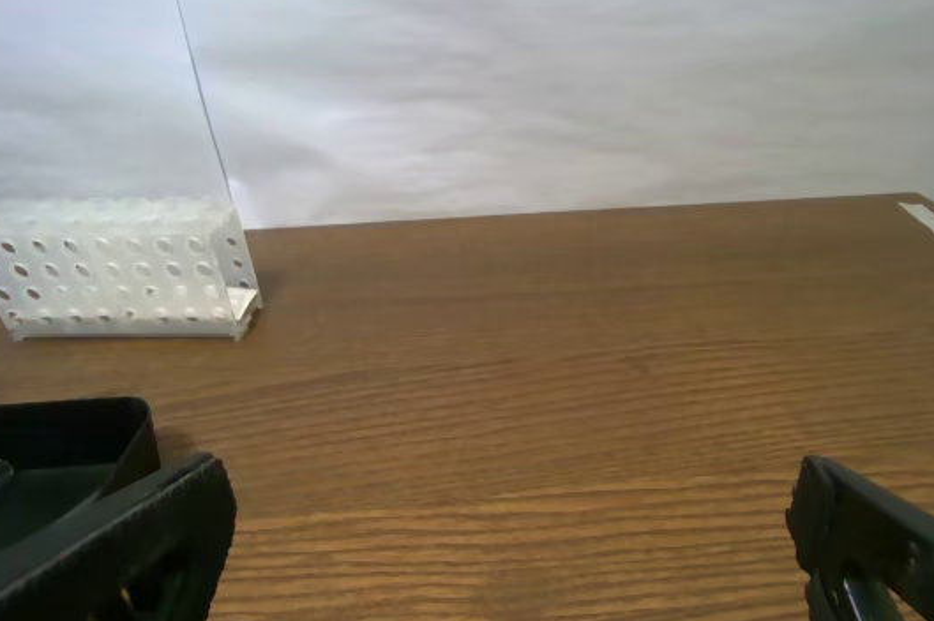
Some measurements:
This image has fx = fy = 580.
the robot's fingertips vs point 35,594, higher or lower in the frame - higher
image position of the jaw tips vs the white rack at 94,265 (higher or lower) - lower
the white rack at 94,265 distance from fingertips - 44.6 centimeters
